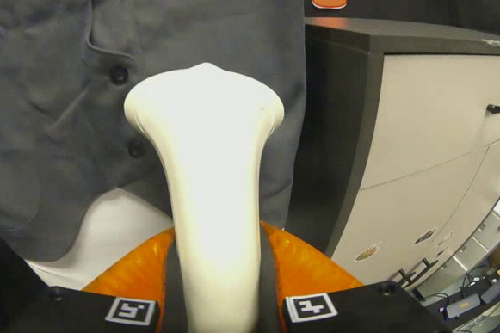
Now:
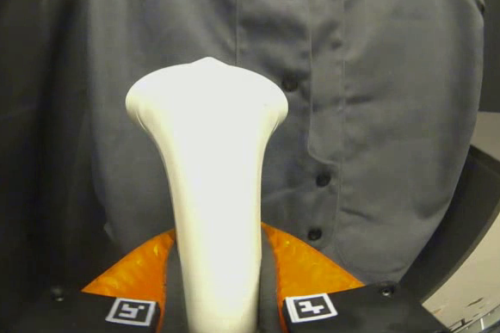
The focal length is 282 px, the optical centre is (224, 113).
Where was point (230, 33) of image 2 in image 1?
out of view
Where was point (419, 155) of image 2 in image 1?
[238, 37]
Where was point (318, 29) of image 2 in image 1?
out of view
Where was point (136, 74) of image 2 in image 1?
out of view
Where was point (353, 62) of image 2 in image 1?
out of view
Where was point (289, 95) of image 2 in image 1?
out of view
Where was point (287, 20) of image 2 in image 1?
out of view
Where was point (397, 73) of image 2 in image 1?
out of view
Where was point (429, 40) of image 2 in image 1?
out of view
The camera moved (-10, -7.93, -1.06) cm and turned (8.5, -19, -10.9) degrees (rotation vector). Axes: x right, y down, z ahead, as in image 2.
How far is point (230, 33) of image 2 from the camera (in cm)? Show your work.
Same point in image 1: out of view, so can't triangulate
Depth ~ 26.1 cm
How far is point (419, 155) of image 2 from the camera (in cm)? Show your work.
Same point in image 1: (238, 37)
Lens distortion: too large to triangulate
Depth ~ 23.8 cm
